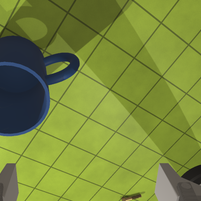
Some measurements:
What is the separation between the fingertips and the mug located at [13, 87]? 18.6 cm
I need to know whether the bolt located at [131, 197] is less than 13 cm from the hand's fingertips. nope
